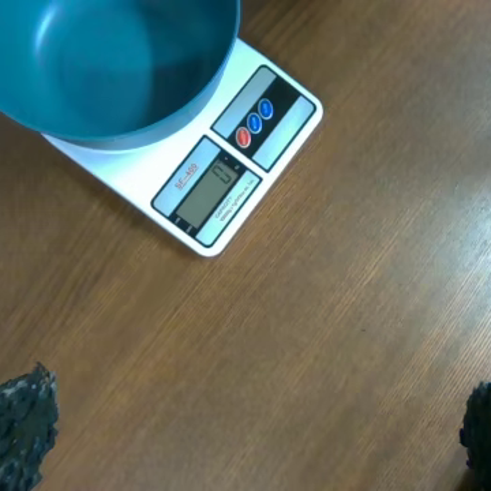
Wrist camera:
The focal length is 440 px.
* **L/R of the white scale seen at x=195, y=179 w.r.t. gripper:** Left
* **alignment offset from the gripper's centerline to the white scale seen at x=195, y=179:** 54 mm to the left and 29 mm down
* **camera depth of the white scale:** 331 mm
